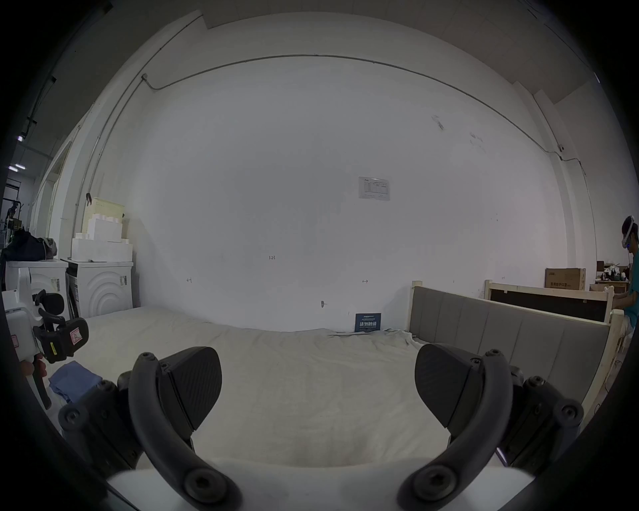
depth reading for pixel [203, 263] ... 1.18 metres
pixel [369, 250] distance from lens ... 1.22 metres
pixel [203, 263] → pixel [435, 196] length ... 1.80 metres
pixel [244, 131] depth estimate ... 1.23 metres
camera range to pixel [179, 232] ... 1.19 metres
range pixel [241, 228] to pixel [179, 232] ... 0.55 metres
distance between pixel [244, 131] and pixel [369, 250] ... 1.34 metres
